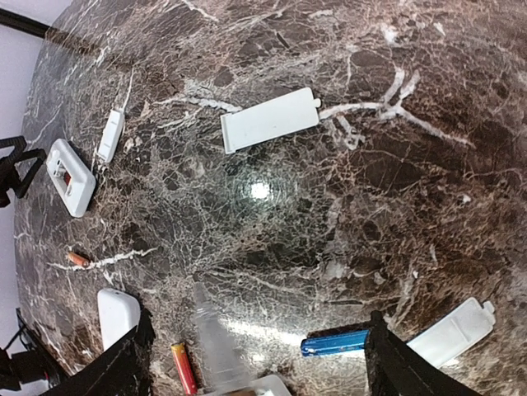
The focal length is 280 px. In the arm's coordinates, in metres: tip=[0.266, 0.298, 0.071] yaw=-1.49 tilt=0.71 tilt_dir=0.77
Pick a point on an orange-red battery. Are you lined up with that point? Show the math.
Orange-red battery: pixel (182, 362)
Spot straight below the gripper: (310, 300)
Gap right in the picture ≈ -0.097 m
Gap up in the picture ≈ -0.064 m
Picture right, in the arm's axes = (cos(yaw), sin(yaw)) = (cos(-1.49), sin(-1.49)) = (0.081, -0.997)
Picture up, in the arm's axes = (-sin(yaw), cos(yaw)) = (0.997, 0.081)
Move = gap right · picture right + gap up · picture up = -0.097 · (0.081, -0.997) + (-0.064) · (0.997, 0.081) = (-0.072, 0.092) m
New position = tip + move = (0.266, 0.298) + (-0.072, 0.092) = (0.194, 0.390) m
Length of the move = √((-0.072)² + 0.092²) = 0.117 m
Lined up (within 0.02 m)? 0.117 ≥ 0.02, so no
